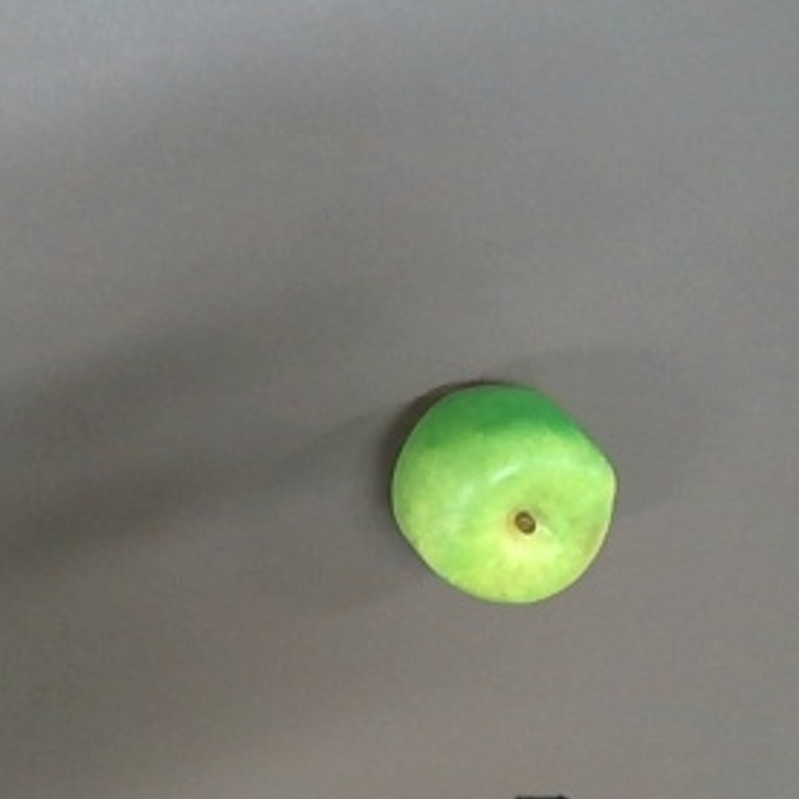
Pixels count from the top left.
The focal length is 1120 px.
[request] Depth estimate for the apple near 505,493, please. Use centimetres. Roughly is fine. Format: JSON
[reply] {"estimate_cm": 40}
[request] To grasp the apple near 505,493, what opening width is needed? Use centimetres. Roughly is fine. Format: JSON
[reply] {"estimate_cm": 8}
